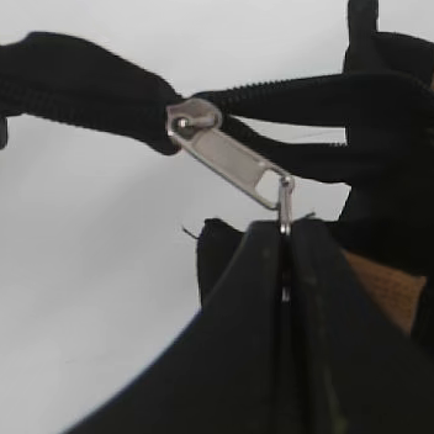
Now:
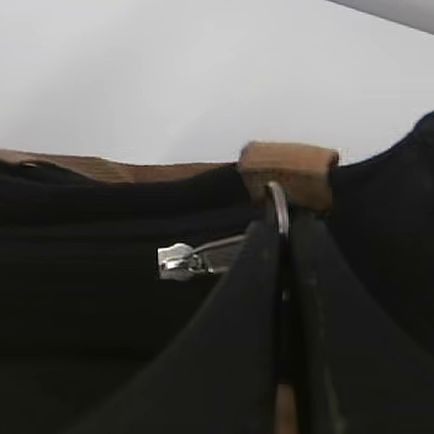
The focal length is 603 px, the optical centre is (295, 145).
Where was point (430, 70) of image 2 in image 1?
out of view
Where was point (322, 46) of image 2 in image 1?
out of view
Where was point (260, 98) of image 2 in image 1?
out of view
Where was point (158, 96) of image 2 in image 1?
out of view
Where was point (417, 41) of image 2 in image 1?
out of view
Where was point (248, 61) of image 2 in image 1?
out of view
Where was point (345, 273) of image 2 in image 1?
on the gripper
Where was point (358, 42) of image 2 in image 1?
out of view
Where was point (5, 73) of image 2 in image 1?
out of view
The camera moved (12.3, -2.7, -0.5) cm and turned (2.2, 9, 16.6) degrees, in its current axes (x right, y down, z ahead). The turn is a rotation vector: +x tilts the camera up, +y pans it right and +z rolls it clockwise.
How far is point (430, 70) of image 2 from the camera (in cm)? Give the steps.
Same point in image 1: out of view, so can't triangulate
Depth ≈ 39.5 cm
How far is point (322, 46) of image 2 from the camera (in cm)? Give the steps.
Same point in image 1: out of view, so can't triangulate
Depth ≈ 42.3 cm
